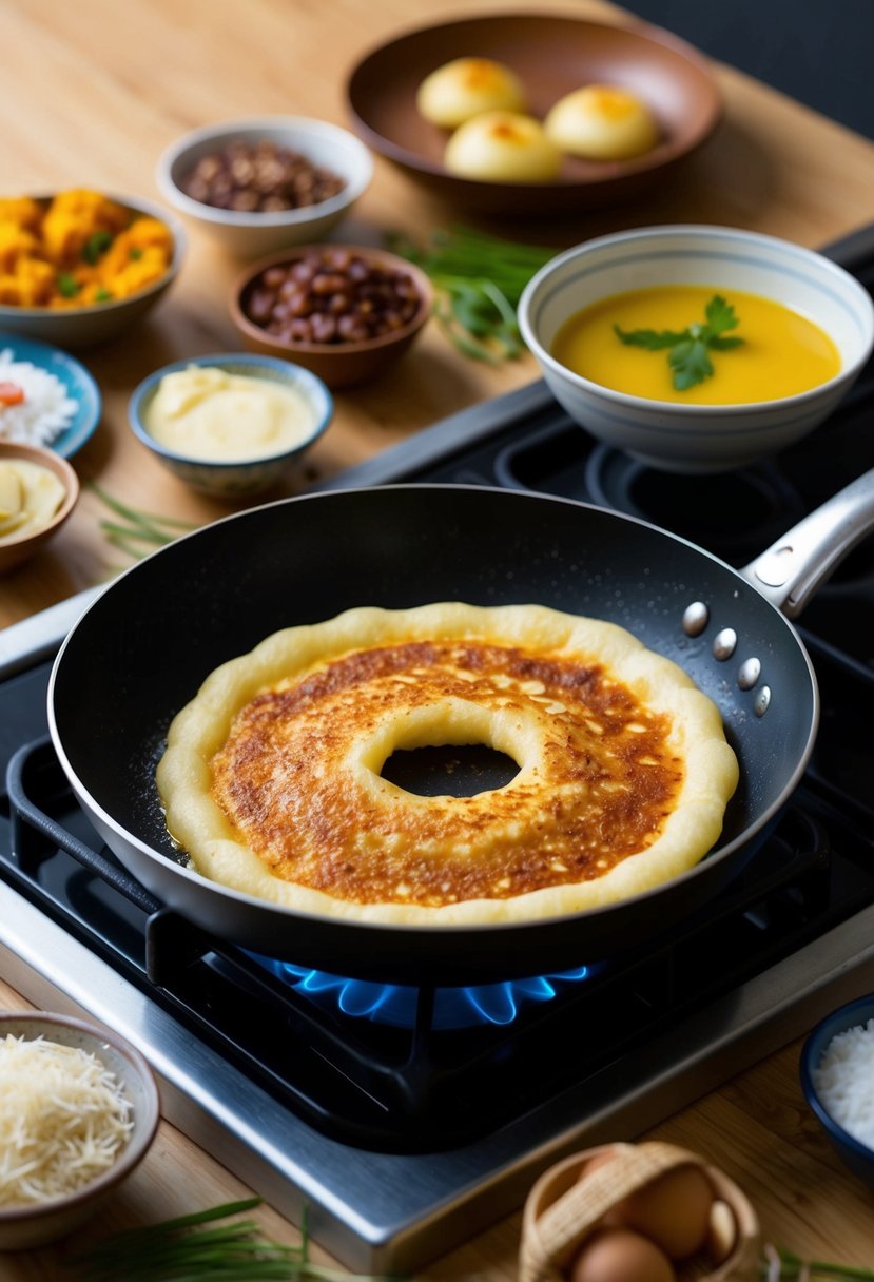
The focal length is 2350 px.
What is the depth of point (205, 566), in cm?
100.0
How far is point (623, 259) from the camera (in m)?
1.128
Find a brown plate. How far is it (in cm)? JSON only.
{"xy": [543, 81], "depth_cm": 134.7}
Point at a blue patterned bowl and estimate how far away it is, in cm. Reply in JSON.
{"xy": [244, 468], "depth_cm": 108.4}
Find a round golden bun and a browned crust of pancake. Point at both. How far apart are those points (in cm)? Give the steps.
Round golden bun: at (601, 124), depth ≈ 127.0 cm
Browned crust of pancake: at (446, 684), depth ≈ 95.9 cm
Difference in the image plane ≈ 30.9 cm
Depth difference = 127.0 − 95.9 = 31.1 cm
Distance = √(difference in the image plane² + depth difference²) = √(30.9² + 31.1²) = 43.8 cm
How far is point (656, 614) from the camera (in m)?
1.003
